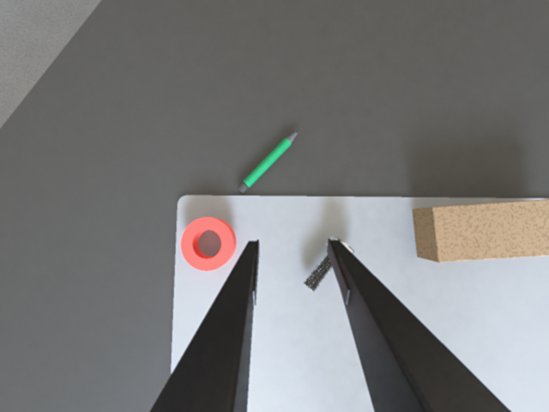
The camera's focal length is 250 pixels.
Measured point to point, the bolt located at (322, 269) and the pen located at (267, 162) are 0.13 m apart.
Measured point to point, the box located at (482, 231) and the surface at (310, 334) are 0.20 m apart.
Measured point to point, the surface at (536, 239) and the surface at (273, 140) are 0.28 m apart.
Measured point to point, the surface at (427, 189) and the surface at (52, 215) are 0.44 m apart.
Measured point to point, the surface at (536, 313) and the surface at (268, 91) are 0.39 m apart.
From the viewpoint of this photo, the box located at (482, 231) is 0.24 m away.
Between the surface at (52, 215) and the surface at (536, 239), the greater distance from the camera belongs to the surface at (52, 215).
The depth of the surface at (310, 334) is 0.28 m.
